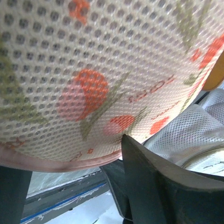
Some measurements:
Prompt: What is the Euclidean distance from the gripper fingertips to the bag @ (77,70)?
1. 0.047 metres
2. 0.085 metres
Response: 2.

